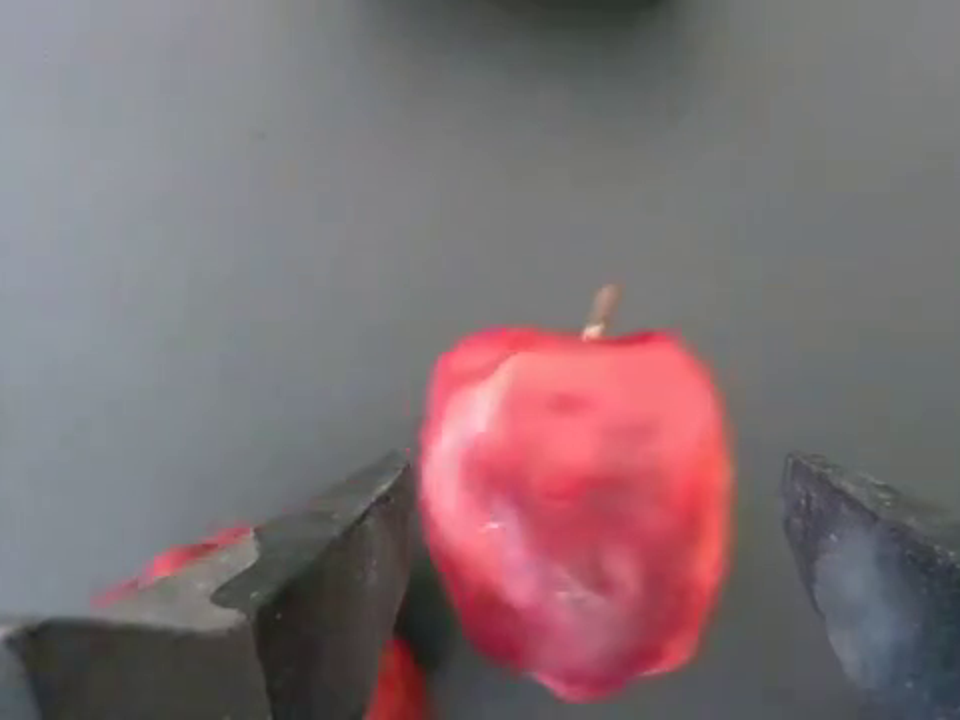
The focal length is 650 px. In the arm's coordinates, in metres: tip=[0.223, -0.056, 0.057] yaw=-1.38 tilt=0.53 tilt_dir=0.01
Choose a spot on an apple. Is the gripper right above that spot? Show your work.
Apple: at (575, 467)
Going straight down, the gripper lands at: (601, 479)
Error right in the picture ≈ -0.005 m
Error up in the picture ≈ 0.003 m
Picture right, in the arm's axes = (cos(yaw), sin(yaw)) = (cos(-1.38), sin(-1.38)) = (0.190, -0.982)
Picture up, in the arm's axes = (-sin(yaw), cos(yaw)) = (0.982, 0.190)
Move = error right × picture right + error up × picture up = -0.005 × (0.190, -0.982) + 0.003 × (0.982, 0.190) = (0.002, 0.005) m
Goal = tip + move = (0.223, -0.056) + (0.002, 0.005) = (0.225, -0.051) m
Length of the move = √(0.002² + 0.005²) = 0.005 m
Lined up (within 0.02 m)? 0.005 < 0.02, so yes
